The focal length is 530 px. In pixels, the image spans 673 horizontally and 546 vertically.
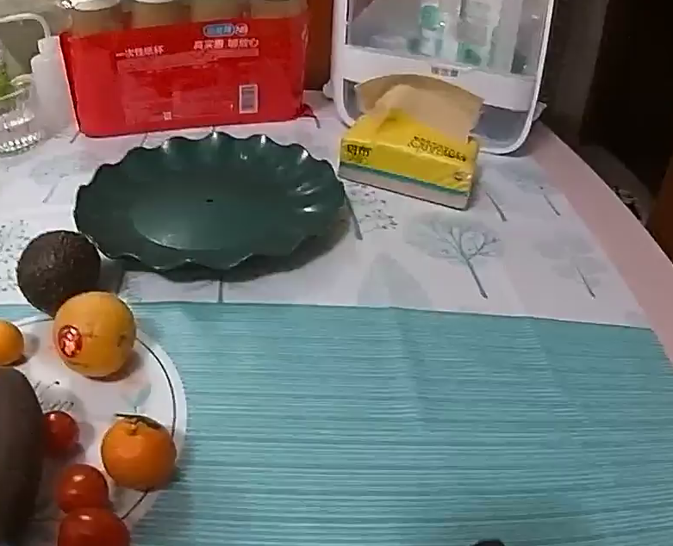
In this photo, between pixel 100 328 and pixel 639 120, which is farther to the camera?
pixel 639 120

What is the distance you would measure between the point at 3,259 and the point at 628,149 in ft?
10.08

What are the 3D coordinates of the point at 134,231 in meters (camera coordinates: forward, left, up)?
(0.439, 0.174, 0.041)

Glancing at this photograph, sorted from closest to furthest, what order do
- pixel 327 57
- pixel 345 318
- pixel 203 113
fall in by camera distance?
pixel 345 318, pixel 203 113, pixel 327 57

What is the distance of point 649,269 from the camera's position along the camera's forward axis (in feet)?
1.66

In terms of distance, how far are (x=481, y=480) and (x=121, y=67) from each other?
0.56 m

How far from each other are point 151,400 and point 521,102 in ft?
1.79

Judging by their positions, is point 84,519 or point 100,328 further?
point 100,328

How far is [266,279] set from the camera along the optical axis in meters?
0.41

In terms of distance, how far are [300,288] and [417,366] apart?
4.28 inches

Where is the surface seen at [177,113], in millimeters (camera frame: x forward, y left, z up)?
(619, 187, 206)

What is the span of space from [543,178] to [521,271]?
9.19 inches

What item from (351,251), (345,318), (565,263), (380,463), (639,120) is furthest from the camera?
(639,120)

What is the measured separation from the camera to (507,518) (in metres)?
0.27

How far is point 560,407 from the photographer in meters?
0.34

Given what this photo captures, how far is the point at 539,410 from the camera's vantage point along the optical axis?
333 mm

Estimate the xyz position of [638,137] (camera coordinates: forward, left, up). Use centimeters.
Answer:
(253.9, -169.6, 83.4)

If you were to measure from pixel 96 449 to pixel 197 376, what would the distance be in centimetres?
8.0

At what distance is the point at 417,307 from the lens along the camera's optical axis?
399mm

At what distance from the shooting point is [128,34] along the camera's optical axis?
1.724ft

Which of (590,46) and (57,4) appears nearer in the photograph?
(57,4)

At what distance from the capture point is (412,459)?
0.29 meters

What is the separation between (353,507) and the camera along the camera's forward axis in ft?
0.86
